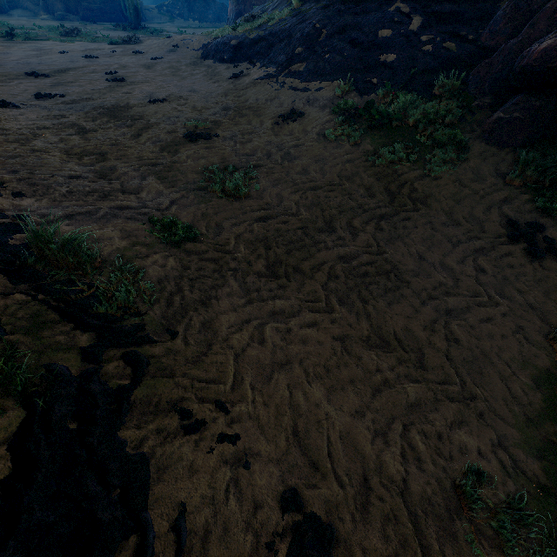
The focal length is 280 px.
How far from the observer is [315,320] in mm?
2787

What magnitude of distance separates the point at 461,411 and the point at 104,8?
171 ft

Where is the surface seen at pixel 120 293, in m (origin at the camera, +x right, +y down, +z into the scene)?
(-1.39, 0.13, 2.44)

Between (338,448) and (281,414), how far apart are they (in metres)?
0.42

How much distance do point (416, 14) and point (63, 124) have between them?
33.2 ft

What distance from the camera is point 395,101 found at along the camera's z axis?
6895 millimetres

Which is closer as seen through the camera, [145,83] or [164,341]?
[164,341]

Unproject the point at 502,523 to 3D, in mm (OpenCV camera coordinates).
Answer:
(1323, 1447, 1645)

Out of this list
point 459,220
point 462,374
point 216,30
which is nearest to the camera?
point 462,374

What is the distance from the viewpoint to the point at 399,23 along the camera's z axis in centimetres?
818

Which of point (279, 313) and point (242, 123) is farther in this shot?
point (242, 123)

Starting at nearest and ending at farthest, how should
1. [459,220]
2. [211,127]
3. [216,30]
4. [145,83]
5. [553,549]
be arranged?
[553,549]
[459,220]
[211,127]
[145,83]
[216,30]

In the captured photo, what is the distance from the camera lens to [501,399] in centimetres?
240

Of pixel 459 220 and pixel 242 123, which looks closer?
pixel 459 220

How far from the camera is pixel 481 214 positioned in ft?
14.4

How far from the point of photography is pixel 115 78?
35.2ft

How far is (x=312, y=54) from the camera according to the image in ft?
30.8

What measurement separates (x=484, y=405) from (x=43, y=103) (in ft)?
38.9

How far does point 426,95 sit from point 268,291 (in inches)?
275

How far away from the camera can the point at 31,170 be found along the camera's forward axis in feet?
14.2

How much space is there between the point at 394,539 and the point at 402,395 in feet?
3.17

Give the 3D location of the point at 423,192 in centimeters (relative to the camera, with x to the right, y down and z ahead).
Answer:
(255, -151, 490)

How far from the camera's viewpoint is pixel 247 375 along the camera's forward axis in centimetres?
210
